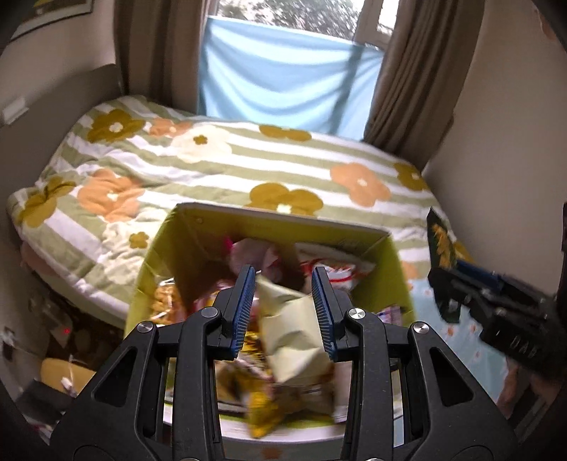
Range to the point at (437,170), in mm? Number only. 1089
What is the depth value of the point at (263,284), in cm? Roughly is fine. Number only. 21
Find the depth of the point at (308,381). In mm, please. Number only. 165
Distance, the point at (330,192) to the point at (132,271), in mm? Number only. 773
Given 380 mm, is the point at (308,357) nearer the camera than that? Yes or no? Yes.
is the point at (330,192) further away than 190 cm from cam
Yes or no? No.
